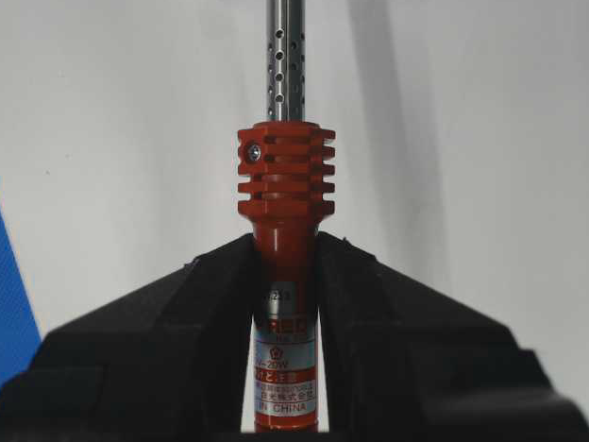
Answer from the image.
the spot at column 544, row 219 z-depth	226 mm.
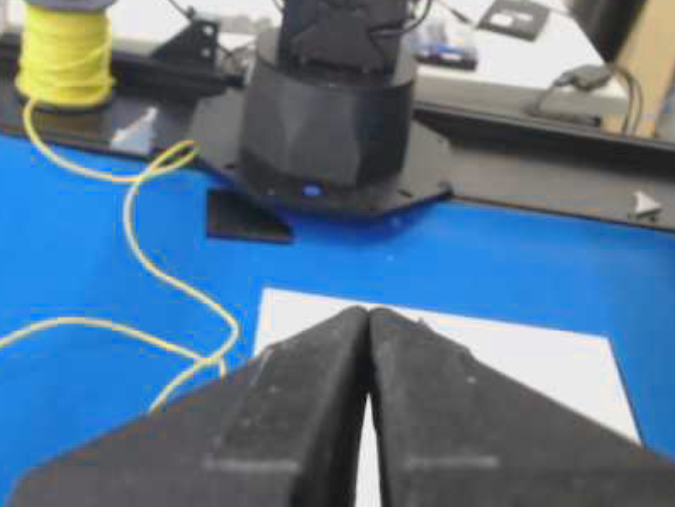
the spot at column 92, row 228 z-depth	653 mm.
